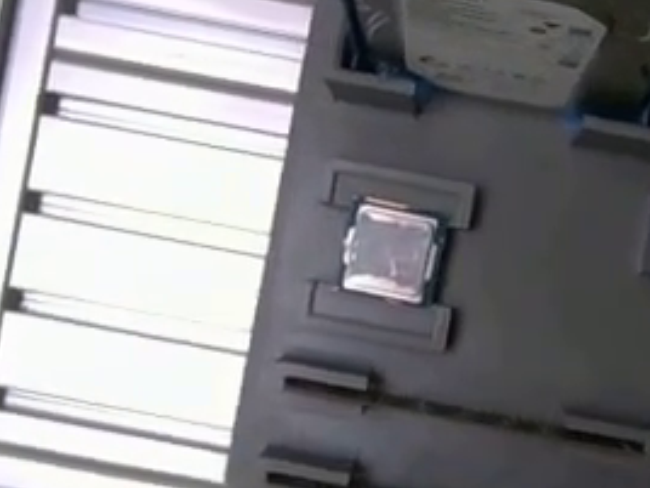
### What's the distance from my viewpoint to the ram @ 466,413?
363 millimeters

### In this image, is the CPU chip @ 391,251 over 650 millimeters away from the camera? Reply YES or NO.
NO

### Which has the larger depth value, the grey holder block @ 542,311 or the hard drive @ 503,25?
the grey holder block

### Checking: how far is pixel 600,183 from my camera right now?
362 millimeters

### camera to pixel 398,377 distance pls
366 millimeters

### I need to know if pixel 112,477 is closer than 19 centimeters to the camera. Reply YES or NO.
NO

